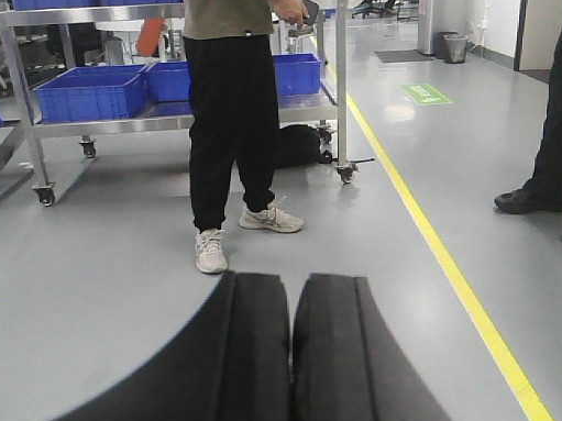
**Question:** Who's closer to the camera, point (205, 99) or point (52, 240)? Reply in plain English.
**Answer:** Point (205, 99) is in front.

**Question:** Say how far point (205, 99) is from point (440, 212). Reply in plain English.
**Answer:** 1.08 meters or so.

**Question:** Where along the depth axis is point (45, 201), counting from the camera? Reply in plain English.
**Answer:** Roughly 2.49 meters.

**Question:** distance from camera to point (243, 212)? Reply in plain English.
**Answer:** Roughly 2.21 meters.

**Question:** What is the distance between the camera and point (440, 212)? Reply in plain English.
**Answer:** About 2.24 meters from the camera.

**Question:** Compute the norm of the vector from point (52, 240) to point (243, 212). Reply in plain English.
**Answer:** Best guess: 0.77 meters.

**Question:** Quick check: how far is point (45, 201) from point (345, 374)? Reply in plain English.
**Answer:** The distance is about 2.64 meters.

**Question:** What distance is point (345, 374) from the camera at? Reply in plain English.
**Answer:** 0.08 meters.

